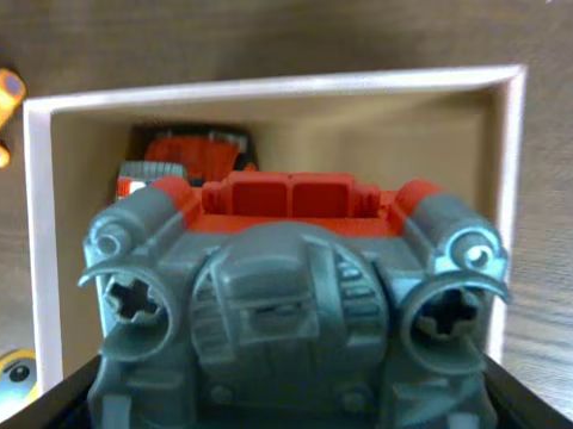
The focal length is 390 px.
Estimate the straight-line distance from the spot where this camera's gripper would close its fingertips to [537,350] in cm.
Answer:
16.9

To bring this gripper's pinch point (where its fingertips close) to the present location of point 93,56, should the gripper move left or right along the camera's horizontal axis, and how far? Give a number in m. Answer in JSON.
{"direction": "left", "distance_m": 0.137}

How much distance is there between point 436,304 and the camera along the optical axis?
0.07 metres

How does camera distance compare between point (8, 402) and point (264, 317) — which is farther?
point (8, 402)

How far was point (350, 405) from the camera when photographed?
0.234 feet

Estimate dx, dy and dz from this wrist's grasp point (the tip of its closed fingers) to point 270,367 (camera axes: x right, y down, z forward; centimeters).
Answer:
(0.0, -0.7, -2.4)

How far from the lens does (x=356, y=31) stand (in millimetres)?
213

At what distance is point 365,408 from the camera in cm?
7.1

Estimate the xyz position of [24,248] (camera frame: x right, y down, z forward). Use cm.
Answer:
(-22.0, 2.9, 31.6)

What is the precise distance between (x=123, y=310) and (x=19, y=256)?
31.7 cm

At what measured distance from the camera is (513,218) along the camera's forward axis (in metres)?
0.20

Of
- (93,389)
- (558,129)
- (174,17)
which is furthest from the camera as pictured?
(174,17)

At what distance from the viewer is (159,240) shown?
0.07 m

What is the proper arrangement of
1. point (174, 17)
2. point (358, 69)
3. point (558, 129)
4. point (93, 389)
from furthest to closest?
1. point (174, 17)
2. point (358, 69)
3. point (558, 129)
4. point (93, 389)

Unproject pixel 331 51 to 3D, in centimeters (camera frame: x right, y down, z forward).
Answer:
(2.5, -9.2, 21.9)

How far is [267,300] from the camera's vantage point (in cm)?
6.7

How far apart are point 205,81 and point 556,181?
0.667 feet

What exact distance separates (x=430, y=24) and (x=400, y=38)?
0.02 m

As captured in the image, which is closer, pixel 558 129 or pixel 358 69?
pixel 558 129

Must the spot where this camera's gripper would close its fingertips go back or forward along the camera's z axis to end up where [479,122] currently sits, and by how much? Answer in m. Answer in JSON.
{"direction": "forward", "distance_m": 0.102}

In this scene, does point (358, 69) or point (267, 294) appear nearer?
point (267, 294)

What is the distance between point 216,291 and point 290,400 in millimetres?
26

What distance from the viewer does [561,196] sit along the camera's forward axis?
0.19 metres

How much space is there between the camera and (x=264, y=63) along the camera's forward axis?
9.16 inches

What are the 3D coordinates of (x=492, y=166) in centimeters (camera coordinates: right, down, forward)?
(10.3, -2.4, 19.7)

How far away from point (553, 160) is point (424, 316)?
0.536 ft
